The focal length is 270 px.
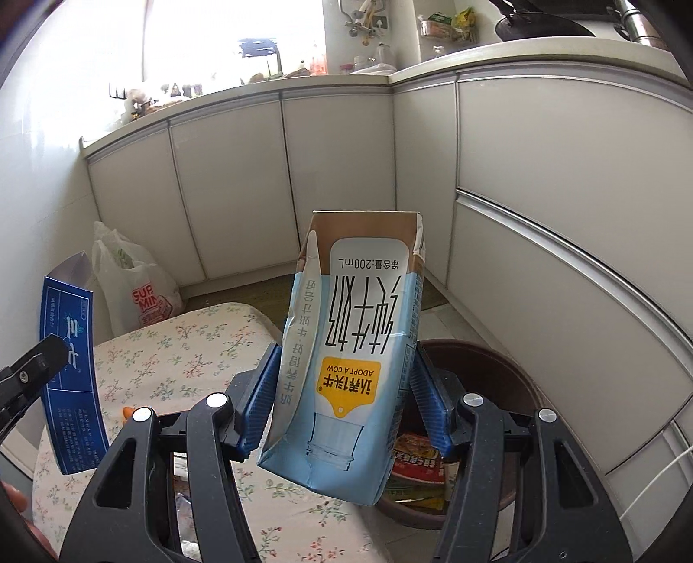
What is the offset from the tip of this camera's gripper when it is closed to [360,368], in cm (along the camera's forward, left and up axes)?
(-3.5, -0.4, 0.5)

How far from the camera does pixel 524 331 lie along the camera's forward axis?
1.632 feet

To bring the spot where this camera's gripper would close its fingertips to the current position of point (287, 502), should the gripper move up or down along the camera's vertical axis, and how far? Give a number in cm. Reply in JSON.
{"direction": "down", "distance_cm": 20.4}

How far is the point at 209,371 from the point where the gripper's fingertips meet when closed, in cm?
35.4

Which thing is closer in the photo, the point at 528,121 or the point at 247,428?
the point at 247,428

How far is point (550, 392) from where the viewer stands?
41.7 centimetres

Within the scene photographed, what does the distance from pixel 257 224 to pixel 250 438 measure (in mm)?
955

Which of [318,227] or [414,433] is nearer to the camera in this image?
[318,227]

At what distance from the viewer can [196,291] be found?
0.994 meters

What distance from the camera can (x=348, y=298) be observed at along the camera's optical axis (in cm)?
10.7

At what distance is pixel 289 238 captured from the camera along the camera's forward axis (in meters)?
1.004

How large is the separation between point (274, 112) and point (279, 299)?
68.1 cm

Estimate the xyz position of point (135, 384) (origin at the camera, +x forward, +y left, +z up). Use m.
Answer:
(0.342, 0.382, -0.185)

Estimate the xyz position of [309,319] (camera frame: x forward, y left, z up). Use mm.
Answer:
(109, 15, -15)

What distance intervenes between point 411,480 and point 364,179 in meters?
0.950

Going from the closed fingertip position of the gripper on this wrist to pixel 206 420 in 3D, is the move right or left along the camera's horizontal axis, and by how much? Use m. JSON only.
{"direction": "left", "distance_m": 0.042}

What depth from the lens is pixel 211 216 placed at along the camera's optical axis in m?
0.864

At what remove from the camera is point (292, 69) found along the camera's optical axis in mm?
991

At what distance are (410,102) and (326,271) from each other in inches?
34.39

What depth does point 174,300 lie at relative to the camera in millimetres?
877

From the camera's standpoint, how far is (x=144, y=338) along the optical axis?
0.449 meters

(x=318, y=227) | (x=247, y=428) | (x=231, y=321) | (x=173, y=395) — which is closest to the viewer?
(x=247, y=428)

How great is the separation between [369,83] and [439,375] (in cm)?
99.7

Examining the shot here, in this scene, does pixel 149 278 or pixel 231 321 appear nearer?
pixel 231 321

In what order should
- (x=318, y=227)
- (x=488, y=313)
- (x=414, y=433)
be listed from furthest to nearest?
1. (x=488, y=313)
2. (x=414, y=433)
3. (x=318, y=227)

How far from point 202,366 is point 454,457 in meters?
0.439

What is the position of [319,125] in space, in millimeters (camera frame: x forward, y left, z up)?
(814, 96, 547)
